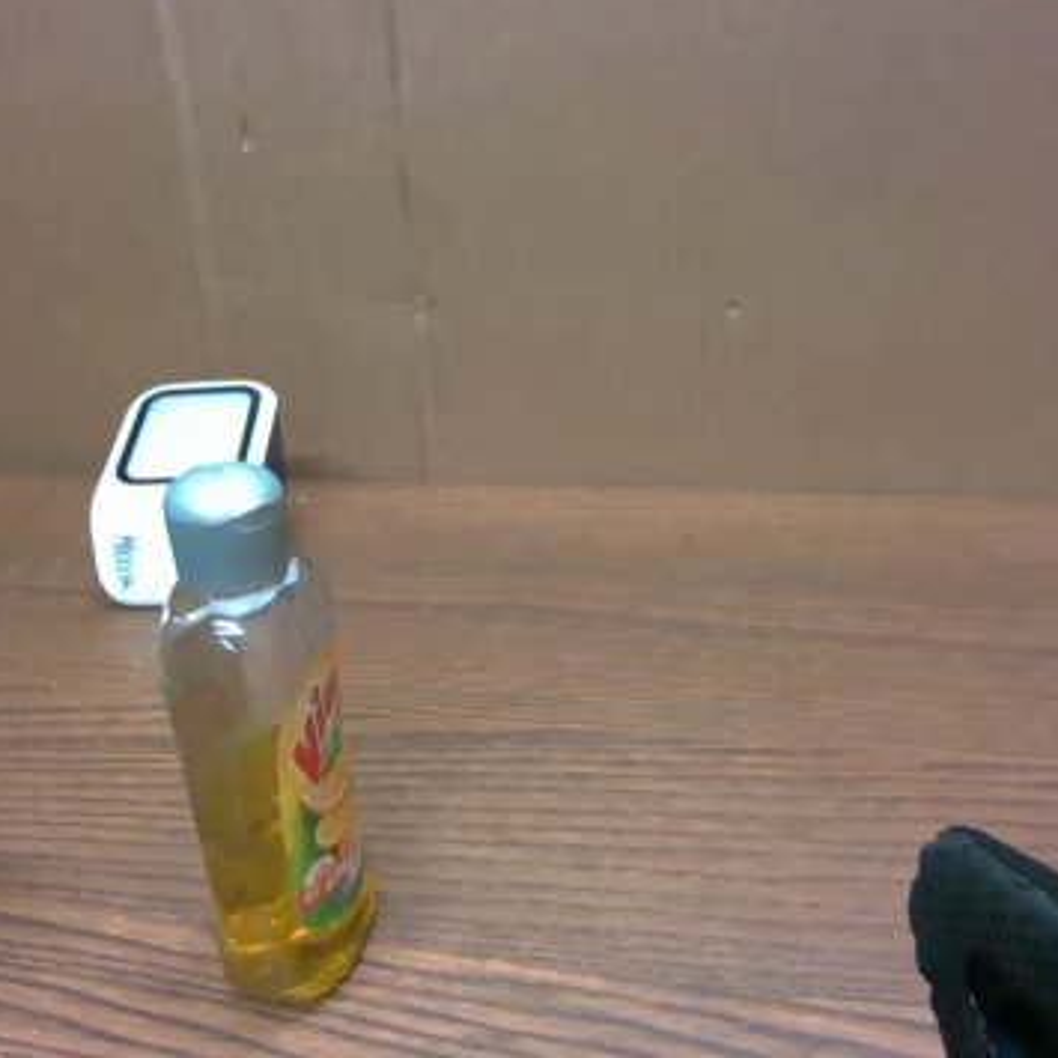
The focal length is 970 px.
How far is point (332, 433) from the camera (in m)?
0.658
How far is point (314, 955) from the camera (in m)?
0.287
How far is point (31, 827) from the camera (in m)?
0.372
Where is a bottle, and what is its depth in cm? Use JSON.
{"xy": [245, 645], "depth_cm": 24.9}
